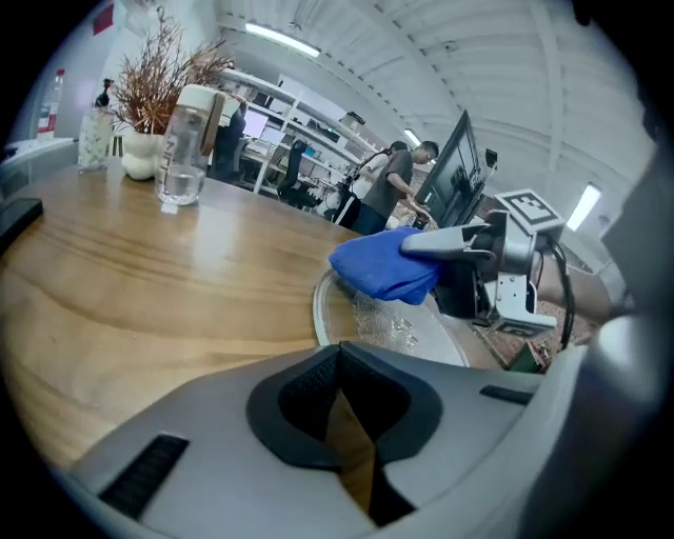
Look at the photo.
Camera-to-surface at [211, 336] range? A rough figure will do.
89mm
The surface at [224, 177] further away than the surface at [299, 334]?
yes
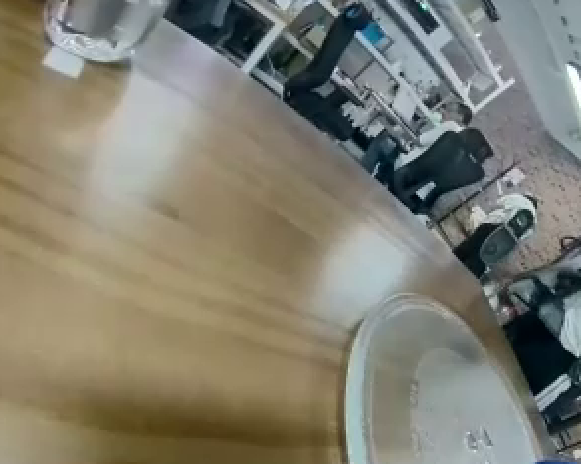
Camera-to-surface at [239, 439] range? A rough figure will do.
86mm
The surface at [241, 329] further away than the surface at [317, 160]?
no
